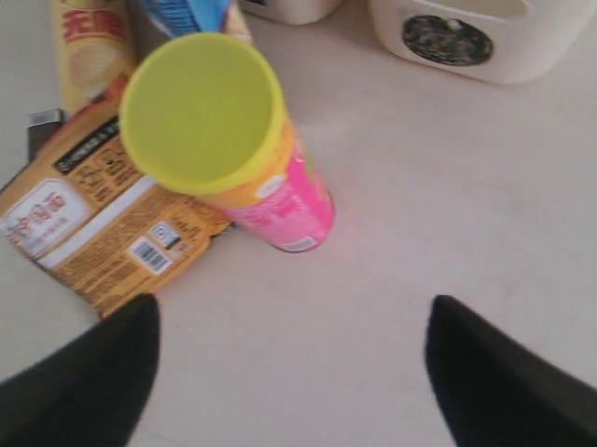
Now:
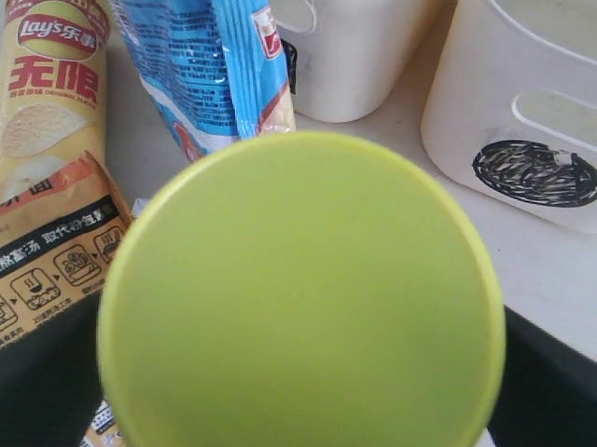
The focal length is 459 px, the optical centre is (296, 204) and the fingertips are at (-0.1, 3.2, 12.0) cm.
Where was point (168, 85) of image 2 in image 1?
[160, 17]
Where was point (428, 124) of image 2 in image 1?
[372, 14]
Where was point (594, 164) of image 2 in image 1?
[474, 24]
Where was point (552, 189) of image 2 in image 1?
[461, 51]
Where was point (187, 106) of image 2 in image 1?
[173, 30]
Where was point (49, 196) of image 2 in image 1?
[105, 104]
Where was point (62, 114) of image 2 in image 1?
[102, 50]
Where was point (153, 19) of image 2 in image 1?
out of view
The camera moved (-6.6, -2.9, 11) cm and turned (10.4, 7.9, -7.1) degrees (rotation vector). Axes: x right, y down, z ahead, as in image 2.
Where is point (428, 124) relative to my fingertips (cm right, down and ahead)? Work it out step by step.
In image 1: (372, 14)
Lens distortion: small
Without the rotation = (372, 14) rotated by (-10.4, -7.9, 7.1) degrees = (322, 114)
Disparity in x = 322 − 428 = -106 px
Pixels from centre = 322 − 296 = 26 px
Depth = (focal length × move right − pixels from centre × move ahead) ÷ disparity = (459 × (-6.6) − 26 × 11) ÷ (-106) = (-3029.4 − 286) ÷ (-106) = -3315.4 ÷ (-106) = 31.3 cm
Right of the camera = (x − centre x) × depth ÷ focal length = (428 − 296) × 31.3 ÷ 459 = 9.0 cm
Down from the camera = (y − centre y) × depth ÷ focal length = (124 − 204) × 31.3 ÷ 459 = -5.5 cm
Offset = (right, down, depth) − fingertips = (9.0, -5.5, 31.3) − (-0.1, 3.2, 12.0) = (9.1, -8.7, 19.3) cm
Would closing now pinch that exact spot? no
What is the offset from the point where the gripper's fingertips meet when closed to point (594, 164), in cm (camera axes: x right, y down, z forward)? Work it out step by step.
In image 1: (474, 24)
Lens distortion: small
Without the rotation = (474, 24) rotated by (-10.4, -7.9, 7.1) degrees = (412, 137)
Disparity in x = 412 − 594 = -182 px
Pixels from centre = 412 − 296 = 116 px
Depth = (focal length × move right − pixels from centre × move ahead) ÷ disparity = (459 × (-6.6) − 116 × 11) ÷ (-182) = (-3029.4 − 1276) ÷ (-182) = -4305.4 ÷ (-182) = 23.7 cm
Right of the camera ≈ 15.2 cm
Down from the camera ≈ -2.0 cm
Offset = (right, down, depth) − fingertips = (15.2, -2.0, 23.7) − (-0.1, 3.2, 12.0) = (15.3, -5.2, 11.7) cm
Would closing now pinch that exact spot? no
